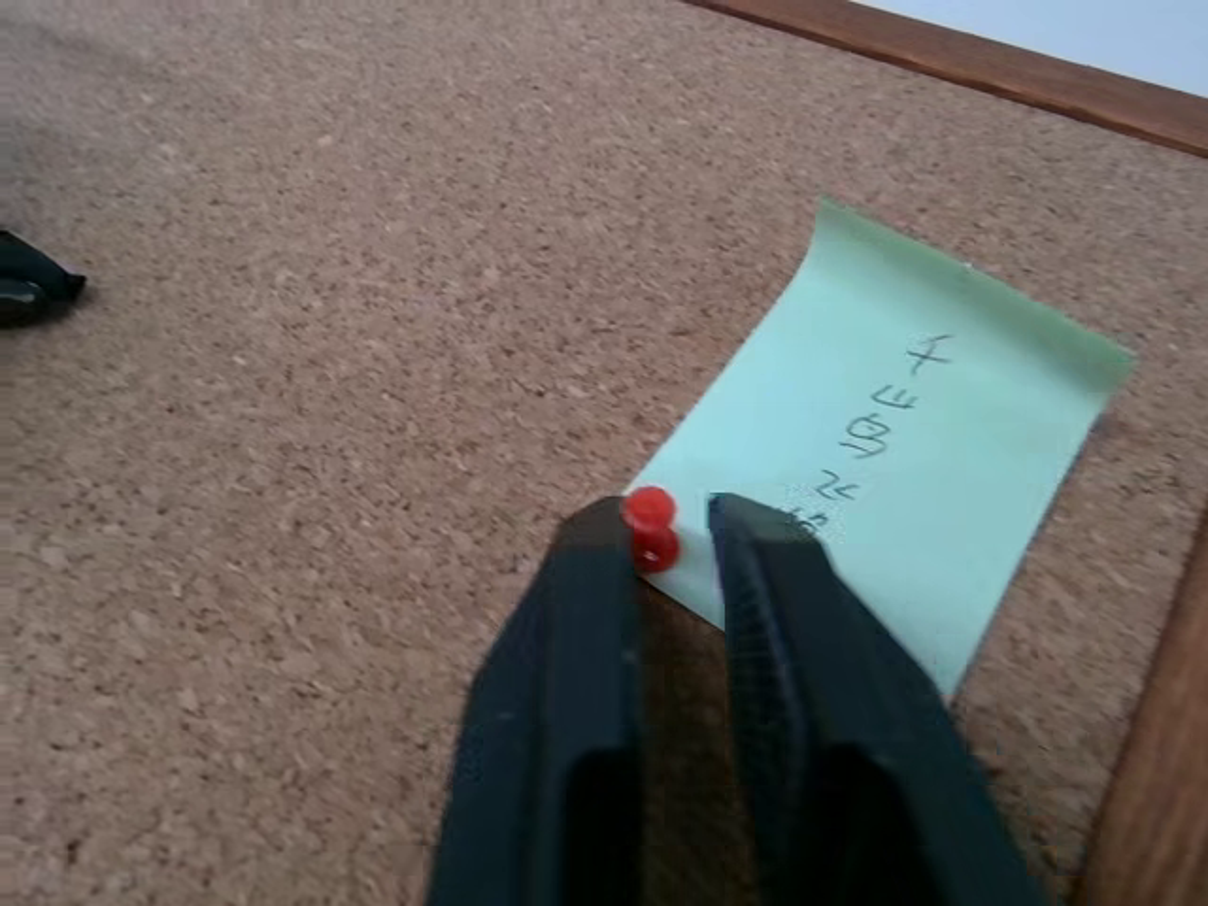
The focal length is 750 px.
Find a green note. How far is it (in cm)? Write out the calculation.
Position in the image: (901, 504)
Edges: (717, 376), (1027, 545)
Size in the image = √((1027 - 717)² + (545 - 376)²) = 353 px
True size ≈ 5.2 cm
Depth = focal length × true size / size in the image = 750 × 5.2 / 353 = 11.0 cm
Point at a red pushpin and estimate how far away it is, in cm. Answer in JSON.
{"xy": [650, 527], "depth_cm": 9.4}
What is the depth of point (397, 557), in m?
0.107
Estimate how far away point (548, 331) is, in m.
0.131
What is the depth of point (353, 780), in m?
0.090
